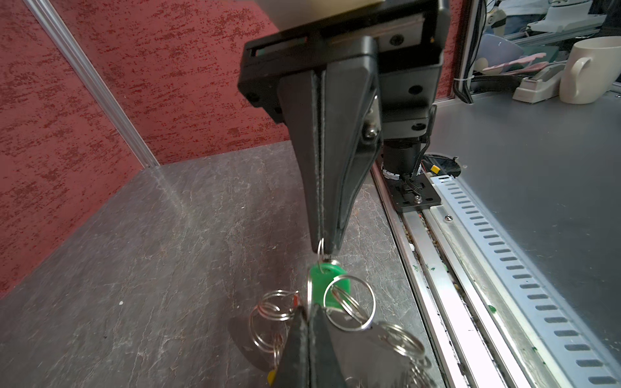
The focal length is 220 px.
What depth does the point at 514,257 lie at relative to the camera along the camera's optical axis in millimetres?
263

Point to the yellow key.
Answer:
(272, 375)

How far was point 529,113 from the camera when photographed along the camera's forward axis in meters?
0.484

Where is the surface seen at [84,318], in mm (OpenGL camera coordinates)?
(-338, -178, -329)

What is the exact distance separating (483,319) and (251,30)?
693 millimetres

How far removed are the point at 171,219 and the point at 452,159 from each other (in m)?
0.591

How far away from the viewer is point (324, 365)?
0.211 ft

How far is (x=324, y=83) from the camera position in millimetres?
94

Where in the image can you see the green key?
(320, 288)

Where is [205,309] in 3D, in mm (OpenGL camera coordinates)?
(-140, -150, -299)

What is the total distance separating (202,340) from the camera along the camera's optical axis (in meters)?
0.269

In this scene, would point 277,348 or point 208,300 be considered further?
point 208,300

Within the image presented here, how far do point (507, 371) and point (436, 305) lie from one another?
7.0 centimetres

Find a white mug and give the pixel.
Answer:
(591, 70)

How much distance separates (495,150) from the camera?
41.8 centimetres

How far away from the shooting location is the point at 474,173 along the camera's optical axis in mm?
383

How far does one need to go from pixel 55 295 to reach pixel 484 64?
3.540 ft

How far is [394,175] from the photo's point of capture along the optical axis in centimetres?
39.2

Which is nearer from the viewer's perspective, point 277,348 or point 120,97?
point 277,348

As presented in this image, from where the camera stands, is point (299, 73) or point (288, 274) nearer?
point (299, 73)
